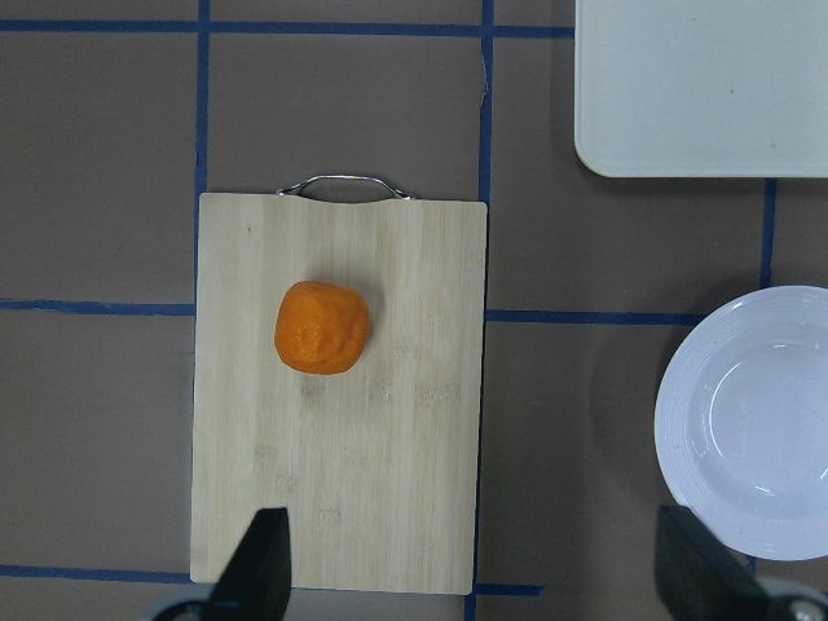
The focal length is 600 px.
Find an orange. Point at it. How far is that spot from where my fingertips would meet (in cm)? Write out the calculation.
Where the fingertips would meet: at (463, 528), depth ≈ 16.0 cm
Orange: at (322, 327), depth ≈ 44.2 cm
Forward = object depth − fingertip depth = 44.2 − 16.0 = 28.2 cm
Right of the fingertips ≈ -8.2 cm
Down from the fingertips ≈ -4.6 cm
Distance = √(forward² + right² + down²) = √(28.2² + (-8.2)² + (-4.6)²) = 29.7 cm
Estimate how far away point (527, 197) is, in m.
0.51
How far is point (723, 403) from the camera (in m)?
0.51
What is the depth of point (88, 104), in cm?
51.8
